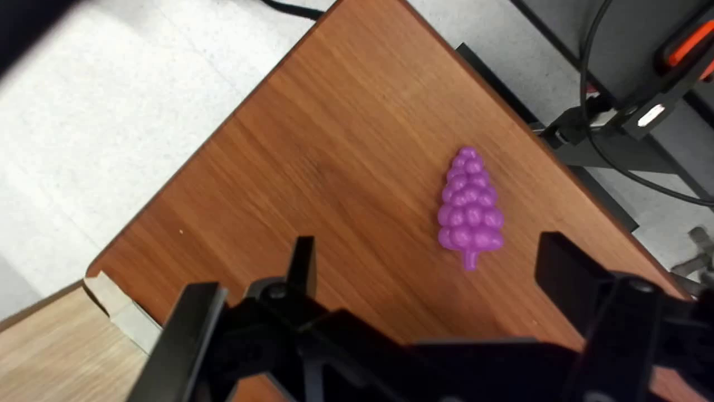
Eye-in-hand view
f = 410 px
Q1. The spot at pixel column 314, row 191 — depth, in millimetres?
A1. 317 millimetres

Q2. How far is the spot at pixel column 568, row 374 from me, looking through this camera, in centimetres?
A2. 8.5 centimetres

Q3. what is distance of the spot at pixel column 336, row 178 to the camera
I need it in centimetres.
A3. 31.4 centimetres

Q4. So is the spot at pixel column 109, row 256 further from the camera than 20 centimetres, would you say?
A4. Yes

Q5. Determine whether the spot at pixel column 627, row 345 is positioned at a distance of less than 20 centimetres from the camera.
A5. Yes

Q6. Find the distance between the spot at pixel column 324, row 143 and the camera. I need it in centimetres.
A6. 31.2 centimetres

